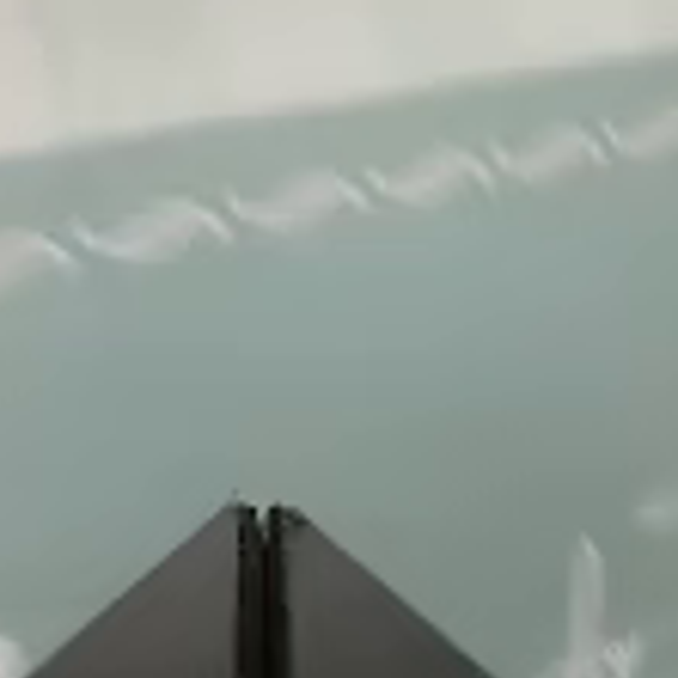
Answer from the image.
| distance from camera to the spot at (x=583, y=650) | 13.9 inches |
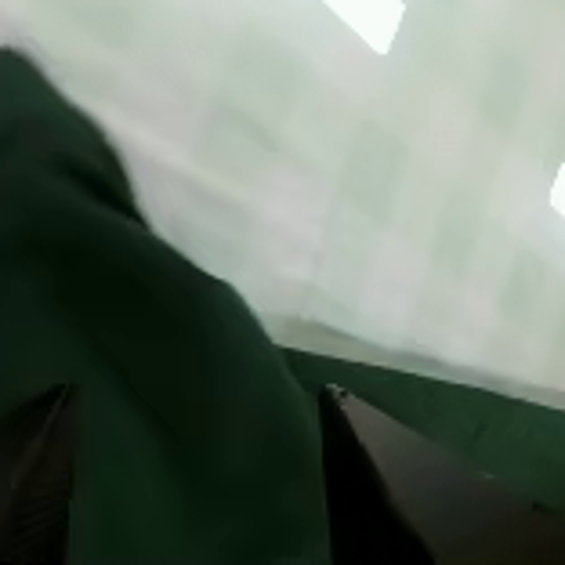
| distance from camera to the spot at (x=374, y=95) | 14.8 inches |
